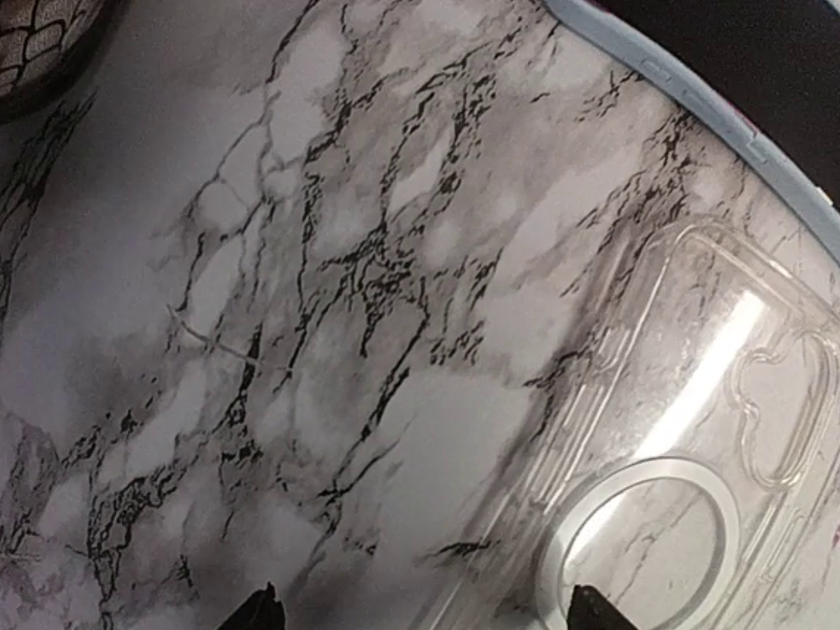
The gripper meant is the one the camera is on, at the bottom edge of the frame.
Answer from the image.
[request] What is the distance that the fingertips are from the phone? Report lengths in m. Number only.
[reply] 0.153
